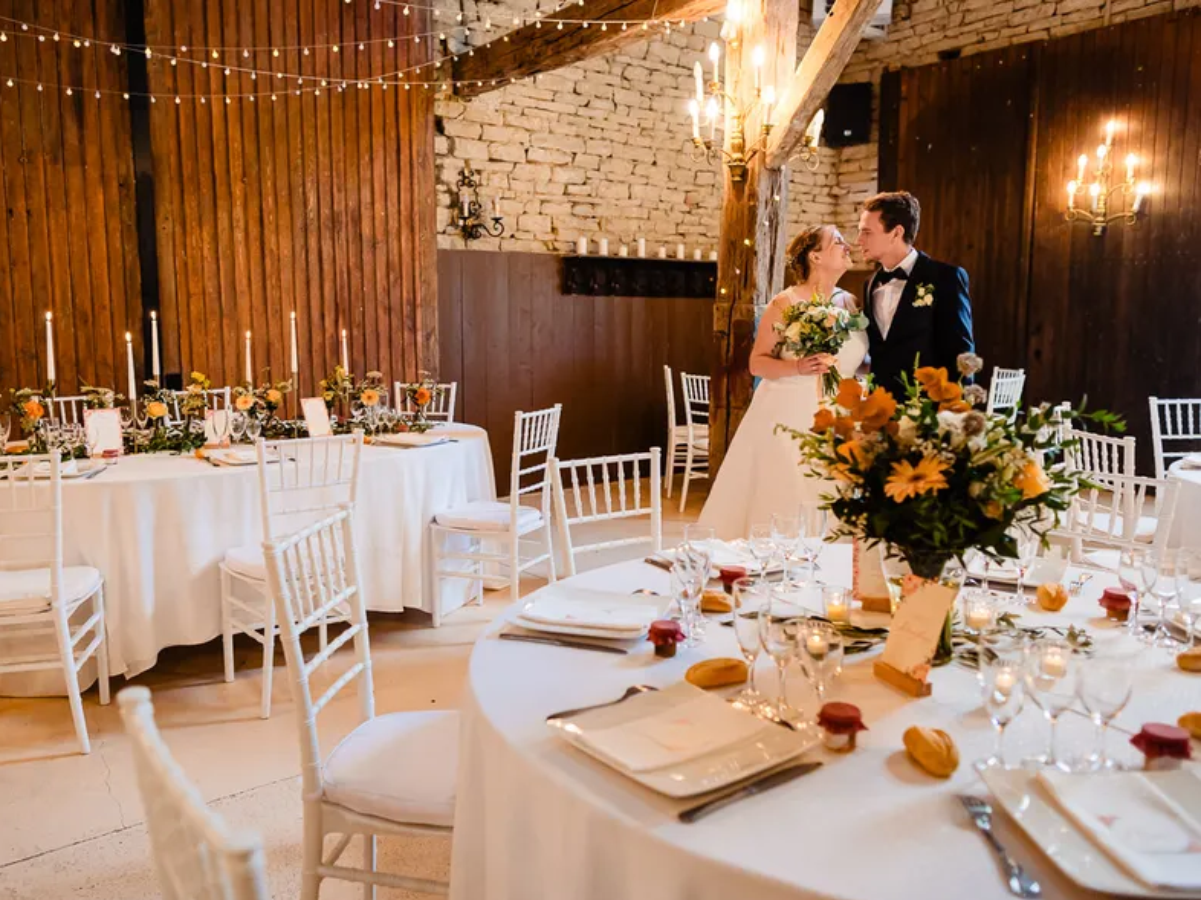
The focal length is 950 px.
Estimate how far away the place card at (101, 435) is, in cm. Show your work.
Edges: (103, 408), (103, 457)
Actual size across the line of sight ≈ 20.1 cm
Apparent size = 457 − 408 = 49 px
Distance = focal length × actual size / apparent size = 950 × 20.1 / 49 = 389.7 cm
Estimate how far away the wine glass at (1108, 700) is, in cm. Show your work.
Edges: (1106, 648), (1106, 768)
Actual size across the line of sight ≈ 15.2 cm
Apparent size = 768 − 648 = 120 px
Distance = focal length × actual size / apparent size = 950 × 15.2 / 120 = 120.3 cm
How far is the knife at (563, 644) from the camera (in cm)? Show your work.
Edges: (499, 634), (627, 651)
Actual size across the line of sight ≈ 23.3 cm
Apparent size = √((627 − 499)² + (651 − 634)²) = 129 px
Distance = focal length × actual size / apparent size = 950 × 23.3 / 129 = 171.6 cm
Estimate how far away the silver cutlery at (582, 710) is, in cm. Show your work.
Edges: (547, 722), (653, 685)
Actual size across the line of sight ≈ 17.0 cm
Apparent size = √((653 − 547)² + (722 − 685)²) = 112 px
Distance = focal length × actual size / apparent size = 950 × 17.0 / 112 = 144.2 cm
